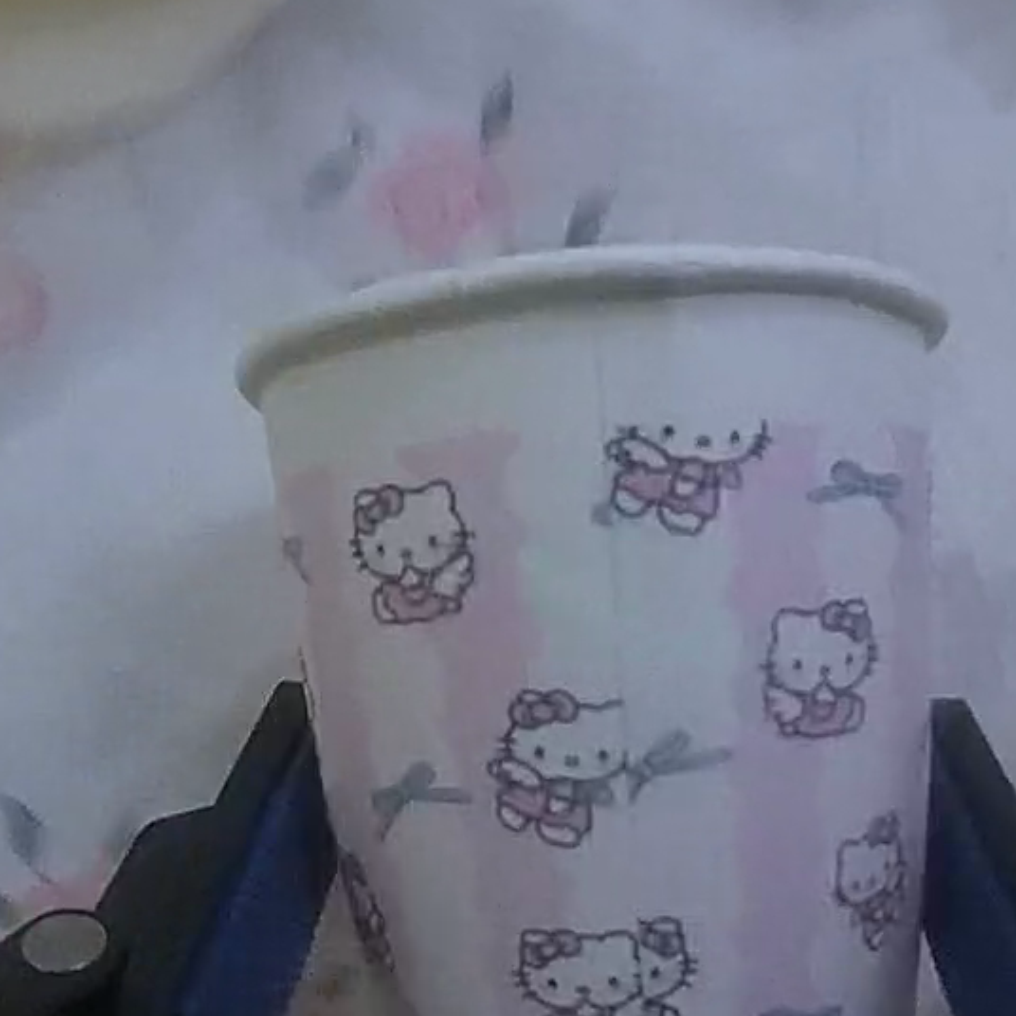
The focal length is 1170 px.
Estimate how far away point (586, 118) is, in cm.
18.4
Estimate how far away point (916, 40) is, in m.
0.20
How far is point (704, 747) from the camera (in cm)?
8.2
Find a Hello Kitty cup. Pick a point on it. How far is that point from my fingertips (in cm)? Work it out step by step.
Where the fingertips would meet: pixel (615, 727), depth ~ 13.1 cm
Hello Kitty cup: pixel (605, 510), depth ~ 8.2 cm
Ahead = object depth - fingertip depth = 8.2 - 13.1 = -4.9 cm
Right of the fingertips ~ -0.1 cm
Down from the fingertips ~ -2.9 cm
Straight-line distance = sqrt(ahead**2 + right**2 + down**2) = sqrt((-4.9)**2 + (-0.1)**2 + (-2.9)**2) = 5.7 cm
